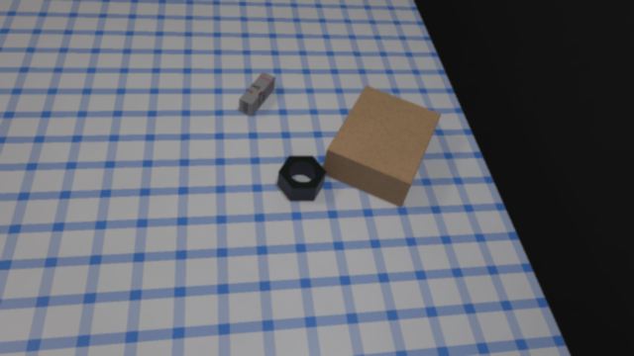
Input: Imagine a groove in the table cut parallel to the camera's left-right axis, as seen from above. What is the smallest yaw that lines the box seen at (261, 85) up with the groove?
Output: 66°
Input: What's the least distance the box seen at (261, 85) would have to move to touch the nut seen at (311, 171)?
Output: 7.8 cm
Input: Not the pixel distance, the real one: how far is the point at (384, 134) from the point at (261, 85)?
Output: 14.6 cm
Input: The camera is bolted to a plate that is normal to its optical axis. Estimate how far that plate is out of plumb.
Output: 51°
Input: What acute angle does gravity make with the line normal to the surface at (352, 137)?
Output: 0°
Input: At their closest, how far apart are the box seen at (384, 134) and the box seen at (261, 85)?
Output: 9.5 cm
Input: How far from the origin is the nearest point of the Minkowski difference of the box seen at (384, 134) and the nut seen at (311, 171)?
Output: 0.6 cm
